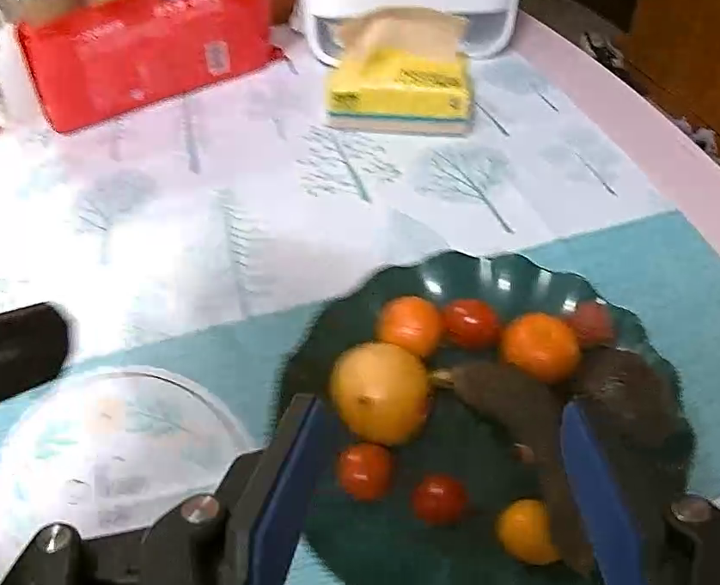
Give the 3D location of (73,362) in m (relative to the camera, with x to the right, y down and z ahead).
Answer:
(-0.208, 0.051, 0.336)

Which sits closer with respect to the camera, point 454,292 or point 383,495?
point 383,495

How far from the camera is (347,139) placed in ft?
1.58

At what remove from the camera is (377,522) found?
0.840 feet

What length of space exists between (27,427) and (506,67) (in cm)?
61.0

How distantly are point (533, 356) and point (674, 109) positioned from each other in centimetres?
204.5

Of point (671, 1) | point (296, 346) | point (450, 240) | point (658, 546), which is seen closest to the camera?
point (658, 546)

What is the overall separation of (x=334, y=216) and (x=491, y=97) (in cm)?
24.6

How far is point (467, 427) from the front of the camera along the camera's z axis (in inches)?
11.37

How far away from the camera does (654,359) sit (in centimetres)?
28.6

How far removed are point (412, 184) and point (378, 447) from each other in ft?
0.80

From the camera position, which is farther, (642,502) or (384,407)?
(384,407)

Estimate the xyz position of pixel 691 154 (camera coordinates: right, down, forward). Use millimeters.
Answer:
(349, -148, 465)

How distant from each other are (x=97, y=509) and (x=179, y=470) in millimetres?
60

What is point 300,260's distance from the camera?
1.269ft

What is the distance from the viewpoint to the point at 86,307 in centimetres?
36.6

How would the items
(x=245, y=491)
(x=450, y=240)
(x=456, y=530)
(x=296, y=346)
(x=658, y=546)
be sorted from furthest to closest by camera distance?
(x=450, y=240) → (x=296, y=346) → (x=456, y=530) → (x=245, y=491) → (x=658, y=546)

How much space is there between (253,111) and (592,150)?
35.1 cm

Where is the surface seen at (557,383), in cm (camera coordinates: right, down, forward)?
(11.2, 5.4, 28.5)

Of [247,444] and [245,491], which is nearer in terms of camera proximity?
[245,491]

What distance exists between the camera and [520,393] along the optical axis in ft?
0.87

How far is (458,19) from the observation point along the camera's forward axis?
1.412 ft

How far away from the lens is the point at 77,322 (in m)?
0.36
